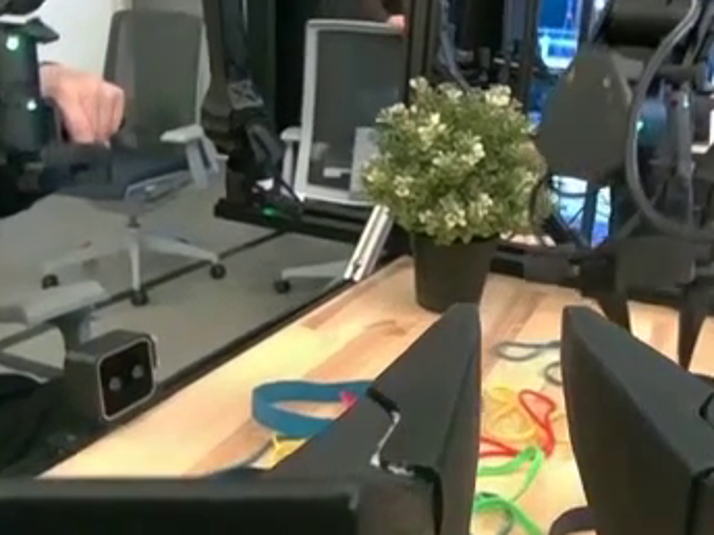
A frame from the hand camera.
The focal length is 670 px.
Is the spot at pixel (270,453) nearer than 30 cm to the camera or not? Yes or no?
no
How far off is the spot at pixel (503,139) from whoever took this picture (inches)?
22.8 in
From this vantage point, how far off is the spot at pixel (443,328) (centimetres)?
9.4 cm
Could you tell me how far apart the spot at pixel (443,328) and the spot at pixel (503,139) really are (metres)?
0.512 m
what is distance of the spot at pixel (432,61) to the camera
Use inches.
29.1 in
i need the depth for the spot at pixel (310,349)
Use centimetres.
57.6 cm
